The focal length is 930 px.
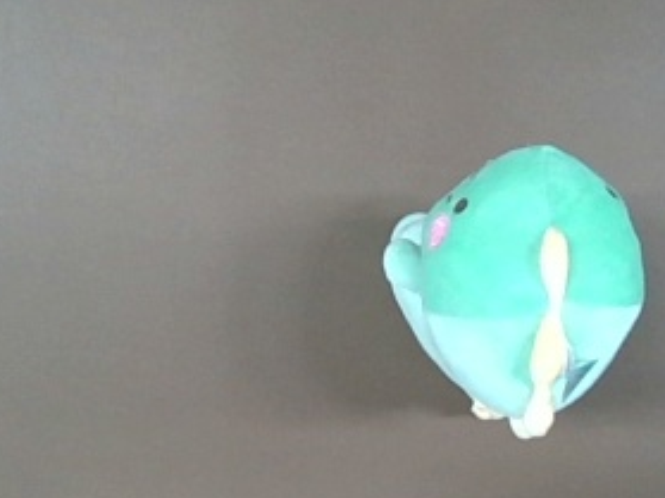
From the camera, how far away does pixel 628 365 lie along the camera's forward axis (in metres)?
0.578

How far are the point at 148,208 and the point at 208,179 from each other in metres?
0.042

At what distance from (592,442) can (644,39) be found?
0.827 feet

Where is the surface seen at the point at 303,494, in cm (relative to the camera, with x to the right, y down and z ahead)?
(-1.9, 15.9, 58.9)

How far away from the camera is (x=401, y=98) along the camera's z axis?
22.53 inches

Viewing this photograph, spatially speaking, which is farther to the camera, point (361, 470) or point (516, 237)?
point (361, 470)

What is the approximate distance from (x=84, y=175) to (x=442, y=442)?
0.282 metres

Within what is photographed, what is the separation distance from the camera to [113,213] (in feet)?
1.909

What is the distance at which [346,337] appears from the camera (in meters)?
0.582

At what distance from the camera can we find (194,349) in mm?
586

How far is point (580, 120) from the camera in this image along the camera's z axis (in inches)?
22.42

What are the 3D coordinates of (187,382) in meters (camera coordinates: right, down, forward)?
(-0.093, 0.086, 0.587)

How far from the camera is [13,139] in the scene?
58.1 cm

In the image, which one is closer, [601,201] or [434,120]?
[601,201]

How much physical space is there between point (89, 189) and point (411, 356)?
22.8 centimetres

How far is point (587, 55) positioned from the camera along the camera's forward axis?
1.861 feet

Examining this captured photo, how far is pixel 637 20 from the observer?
1.854 ft

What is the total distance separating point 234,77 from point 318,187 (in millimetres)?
85

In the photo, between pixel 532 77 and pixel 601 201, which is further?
pixel 532 77

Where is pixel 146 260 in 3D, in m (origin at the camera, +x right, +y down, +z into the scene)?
(-0.117, 0.008, 0.583)

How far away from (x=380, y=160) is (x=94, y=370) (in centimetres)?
22.6
